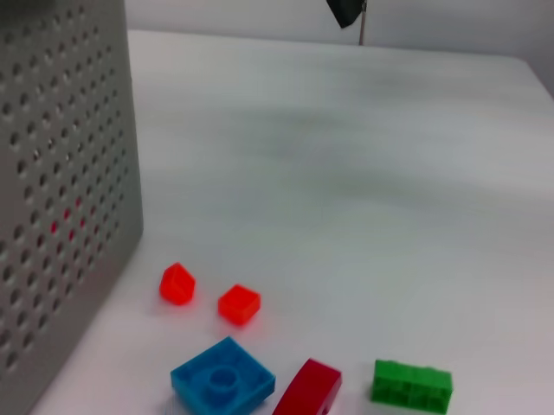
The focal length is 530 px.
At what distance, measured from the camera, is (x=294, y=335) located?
0.26 metres

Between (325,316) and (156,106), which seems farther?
(156,106)

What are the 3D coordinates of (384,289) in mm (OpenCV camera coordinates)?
(62, 43, 290)

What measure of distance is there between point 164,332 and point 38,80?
0.427 ft

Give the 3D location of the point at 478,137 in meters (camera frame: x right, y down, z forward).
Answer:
(0.185, -0.066, 0.475)

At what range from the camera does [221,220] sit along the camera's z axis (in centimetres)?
34.7

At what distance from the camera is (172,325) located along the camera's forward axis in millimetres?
263

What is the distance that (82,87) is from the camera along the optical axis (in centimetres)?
22.1

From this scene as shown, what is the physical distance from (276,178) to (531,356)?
212mm

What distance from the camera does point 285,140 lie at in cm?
46.2

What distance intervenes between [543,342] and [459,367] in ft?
0.16

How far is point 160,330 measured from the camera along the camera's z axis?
26.0 centimetres

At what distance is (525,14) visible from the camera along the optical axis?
0.71 m

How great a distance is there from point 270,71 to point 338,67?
0.291ft

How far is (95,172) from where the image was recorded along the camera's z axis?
0.24 metres

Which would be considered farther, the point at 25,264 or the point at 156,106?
the point at 156,106

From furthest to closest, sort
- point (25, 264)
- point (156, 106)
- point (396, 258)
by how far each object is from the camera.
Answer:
point (156, 106), point (396, 258), point (25, 264)

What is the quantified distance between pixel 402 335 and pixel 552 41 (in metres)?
0.62

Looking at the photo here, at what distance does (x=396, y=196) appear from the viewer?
0.38 m

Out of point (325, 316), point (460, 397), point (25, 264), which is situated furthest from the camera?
point (325, 316)

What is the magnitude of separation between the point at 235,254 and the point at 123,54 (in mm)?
128

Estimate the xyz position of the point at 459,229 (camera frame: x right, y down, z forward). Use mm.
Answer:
(121, 12, 343)

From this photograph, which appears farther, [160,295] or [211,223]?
[211,223]
